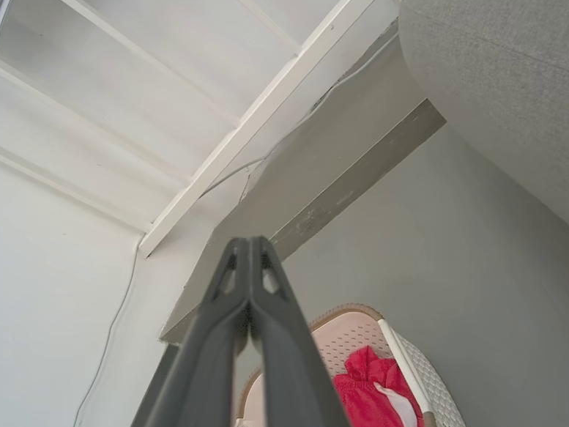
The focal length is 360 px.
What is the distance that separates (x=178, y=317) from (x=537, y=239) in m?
0.828

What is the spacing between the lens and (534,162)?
0.964ft

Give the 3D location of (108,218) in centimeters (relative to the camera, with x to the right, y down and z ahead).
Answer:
(-46.8, 1.2, 91.1)

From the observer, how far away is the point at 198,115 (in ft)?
3.291

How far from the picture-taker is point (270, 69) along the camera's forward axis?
97.3 cm

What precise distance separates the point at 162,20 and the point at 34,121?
40.6 cm

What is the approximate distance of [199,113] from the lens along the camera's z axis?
0.999 metres

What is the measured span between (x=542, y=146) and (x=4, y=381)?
107.6 centimetres

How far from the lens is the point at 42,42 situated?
81.5 cm

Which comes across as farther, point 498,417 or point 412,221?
point 412,221

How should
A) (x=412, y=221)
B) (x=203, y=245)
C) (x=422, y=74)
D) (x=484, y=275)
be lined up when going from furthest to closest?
(x=203, y=245)
(x=412, y=221)
(x=484, y=275)
(x=422, y=74)

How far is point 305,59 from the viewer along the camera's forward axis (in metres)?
0.722

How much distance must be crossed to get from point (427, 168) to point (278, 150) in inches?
18.15

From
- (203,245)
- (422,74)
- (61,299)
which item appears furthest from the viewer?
(203,245)

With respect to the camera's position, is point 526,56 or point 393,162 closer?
point 526,56

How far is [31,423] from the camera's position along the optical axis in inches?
31.06

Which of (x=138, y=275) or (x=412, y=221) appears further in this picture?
(x=138, y=275)

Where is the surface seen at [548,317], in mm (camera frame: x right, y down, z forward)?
(302, 119, 436)

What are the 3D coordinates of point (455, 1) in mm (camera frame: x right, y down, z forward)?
(146, -181, 319)

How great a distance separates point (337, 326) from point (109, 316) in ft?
2.268

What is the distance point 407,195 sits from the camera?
0.683 m

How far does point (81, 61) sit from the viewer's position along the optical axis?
2.824 ft

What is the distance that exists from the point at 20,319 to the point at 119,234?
1.032ft
